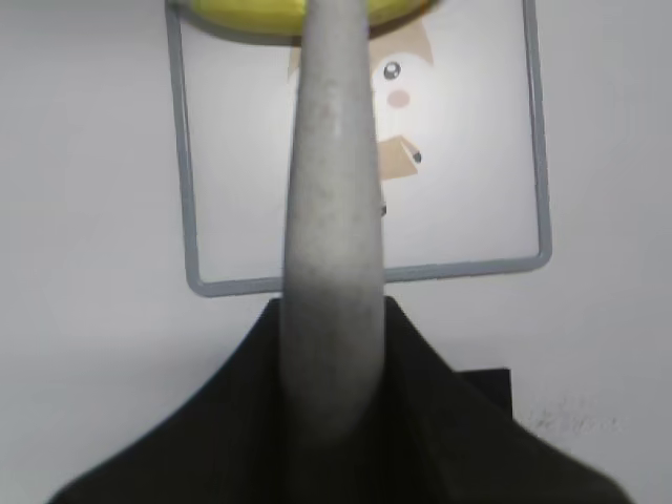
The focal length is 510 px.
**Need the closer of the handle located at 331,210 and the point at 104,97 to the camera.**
the handle located at 331,210

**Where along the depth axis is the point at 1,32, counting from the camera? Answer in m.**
0.318 meters

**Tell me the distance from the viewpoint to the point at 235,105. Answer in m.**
0.315 meters

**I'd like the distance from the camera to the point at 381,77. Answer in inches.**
12.4 inches

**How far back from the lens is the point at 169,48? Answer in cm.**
31.6 centimeters

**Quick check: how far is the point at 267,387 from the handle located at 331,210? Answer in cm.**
3.2 centimeters

